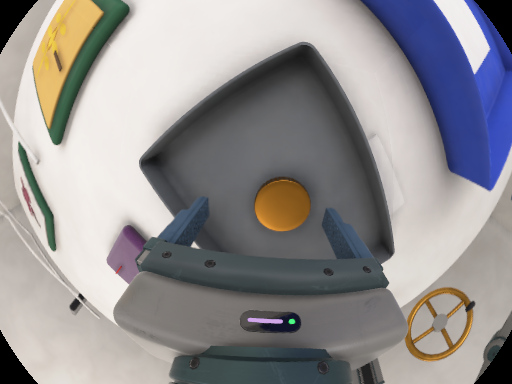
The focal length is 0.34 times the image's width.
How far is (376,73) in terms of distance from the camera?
0.425 ft

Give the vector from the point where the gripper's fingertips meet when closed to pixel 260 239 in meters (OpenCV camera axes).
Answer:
(-0.005, 0.038, 0.042)

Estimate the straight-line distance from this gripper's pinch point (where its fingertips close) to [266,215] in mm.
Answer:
16

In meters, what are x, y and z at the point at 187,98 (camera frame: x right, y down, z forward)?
(-0.072, -0.099, 0.157)

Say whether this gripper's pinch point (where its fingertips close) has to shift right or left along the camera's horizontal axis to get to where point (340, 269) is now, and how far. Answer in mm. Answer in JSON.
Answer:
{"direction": "right", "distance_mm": 27}

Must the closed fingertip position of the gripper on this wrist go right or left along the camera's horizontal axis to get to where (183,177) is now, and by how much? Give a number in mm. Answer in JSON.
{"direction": "left", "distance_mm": 91}

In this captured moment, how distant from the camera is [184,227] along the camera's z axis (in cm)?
11.1

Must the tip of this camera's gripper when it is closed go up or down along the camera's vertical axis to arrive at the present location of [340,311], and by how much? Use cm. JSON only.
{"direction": "down", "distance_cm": 2.2}

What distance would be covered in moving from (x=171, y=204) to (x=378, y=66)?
0.909 feet

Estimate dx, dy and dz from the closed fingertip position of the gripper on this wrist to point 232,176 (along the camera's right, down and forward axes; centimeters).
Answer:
(-3.5, -3.5, 1.7)

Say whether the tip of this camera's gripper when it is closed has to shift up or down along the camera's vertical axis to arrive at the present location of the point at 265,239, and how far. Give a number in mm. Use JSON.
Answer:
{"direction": "down", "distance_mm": 38}

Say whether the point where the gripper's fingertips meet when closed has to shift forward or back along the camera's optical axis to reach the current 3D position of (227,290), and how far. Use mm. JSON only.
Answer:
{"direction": "back", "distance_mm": 106}

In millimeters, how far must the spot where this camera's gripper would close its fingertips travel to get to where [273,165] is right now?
47

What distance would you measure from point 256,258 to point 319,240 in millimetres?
151

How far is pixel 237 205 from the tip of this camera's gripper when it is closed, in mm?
42

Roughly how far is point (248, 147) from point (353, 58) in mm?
154

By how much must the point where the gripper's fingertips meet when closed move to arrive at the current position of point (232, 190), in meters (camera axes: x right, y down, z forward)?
(-0.035, -0.021, 0.022)

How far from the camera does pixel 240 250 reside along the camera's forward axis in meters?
0.21

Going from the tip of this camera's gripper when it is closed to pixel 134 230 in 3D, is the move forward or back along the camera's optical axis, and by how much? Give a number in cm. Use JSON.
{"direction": "forward", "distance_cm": 5.6}

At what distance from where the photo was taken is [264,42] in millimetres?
131
